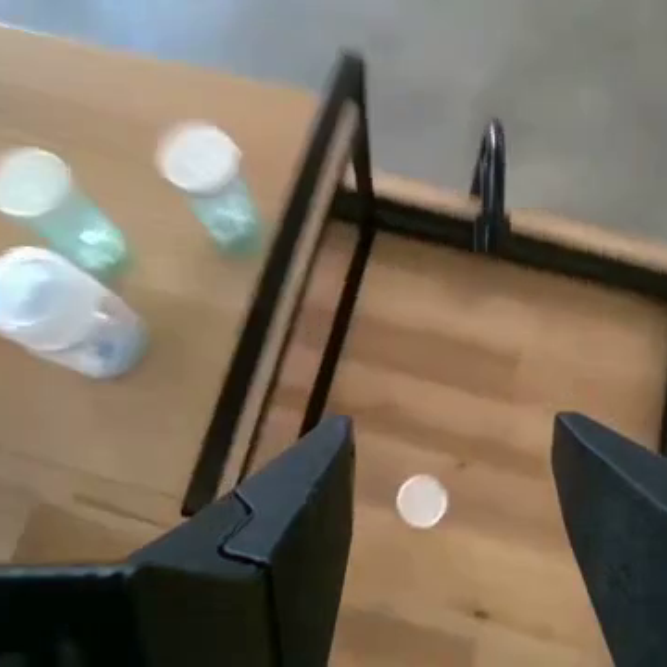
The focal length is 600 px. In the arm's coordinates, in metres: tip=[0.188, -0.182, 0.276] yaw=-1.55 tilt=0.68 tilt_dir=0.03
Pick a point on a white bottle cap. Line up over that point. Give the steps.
White bottle cap: pixel (423, 501)
Going straight down, the gripper lands at: (427, 504)
Error right in the image: about -0.002 m
Error up in the image: about 0.002 m
Image right, in the arm's axes = (cos(yaw), sin(yaw)) = (cos(-1.55), sin(-1.55)) = (0.021, -1.000)
Image up, in the arm's axes = (-sin(yaw), cos(yaw)) = (1.000, 0.021)
Move = error right * image right + error up * image up = -0.002 * (0.021, -1.000) + 0.002 * (1.000, 0.021) = (0.002, 0.002) m
Goal = tip + move = (0.188, -0.182) + (0.002, 0.002) = (0.190, -0.180) m
Length of the move = sqrt(0.002^2 + 0.002^2) = 0.003 m
Already lined up (within 0.02 m)? 0.003 < 0.02, so yes
